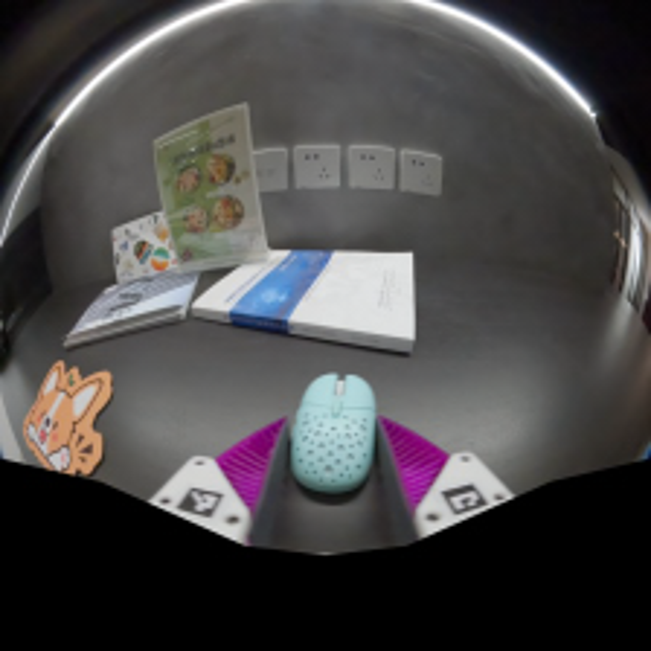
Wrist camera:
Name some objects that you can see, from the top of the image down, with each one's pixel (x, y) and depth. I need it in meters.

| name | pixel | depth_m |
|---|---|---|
| white wall socket | [315, 167] | 0.413 |
| white wall socket | [370, 167] | 0.409 |
| white wall socket | [271, 167] | 0.412 |
| white wall socket | [419, 170] | 0.402 |
| white patterned card | [143, 245] | 0.461 |
| white box with blue band | [332, 294] | 0.332 |
| gray booklet | [140, 303] | 0.365 |

